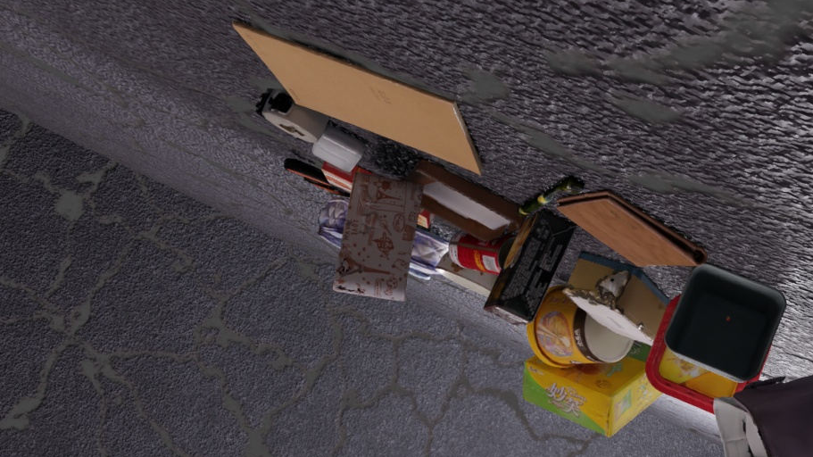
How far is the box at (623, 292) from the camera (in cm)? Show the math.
Edges: (570, 276), (663, 315)
Physical span across the view ≈ 12.2 cm
Span in the image = √((663 − 570)² + (315 − 276)²) = 101 px
Focal length ≈ 820 px
Distance = focal length × physical span / span in the image = 820 × 12.2 / 101 = 99.0 cm
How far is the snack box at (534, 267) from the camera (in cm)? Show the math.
Edges: (555, 213), (505, 320)
Physical span across the view ≈ 12.9 cm
Span in the image = √((555 − 505)² + (320 − 213)²) = 118 px
Distance = focal length × physical span / span in the image = 820 × 12.9 / 118 = 89.6 cm
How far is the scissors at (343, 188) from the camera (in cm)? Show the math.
Edges: (284, 159), (430, 214)
Physical span across the view ≈ 22.9 cm
Span in the image = √((430 − 284)² + (214 − 159)²) = 156 px
Distance = focal length × physical span / span in the image = 820 × 22.9 / 156 = 120.4 cm
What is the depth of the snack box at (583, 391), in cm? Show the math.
Edges: (526, 401), (654, 388)
Physical span across the view ≈ 19.7 cm
Span in the image = √((654 − 526)² + (401 − 388)²) = 129 px
Distance = focal length × physical span / span in the image = 820 × 19.7 / 129 = 125.2 cm
